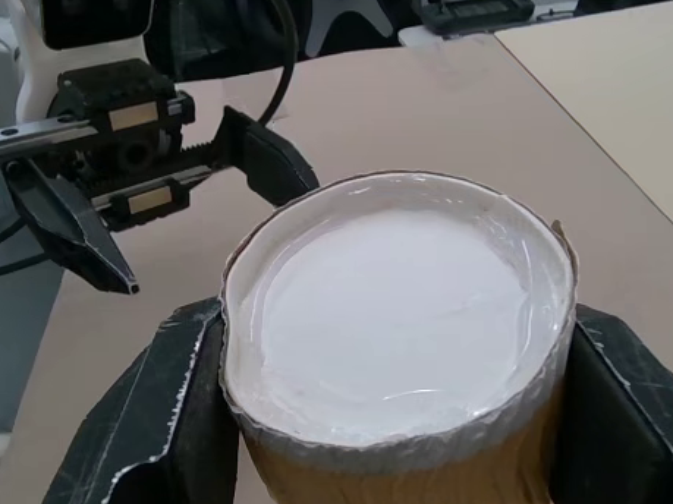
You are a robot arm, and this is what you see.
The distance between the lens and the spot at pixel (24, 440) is 281 millimeters.
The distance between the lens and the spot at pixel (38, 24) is 205 millimeters.
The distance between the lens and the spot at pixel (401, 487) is 69 millimeters.
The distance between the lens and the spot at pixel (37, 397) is 301 millimeters.
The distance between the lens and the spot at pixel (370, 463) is 68 millimeters.
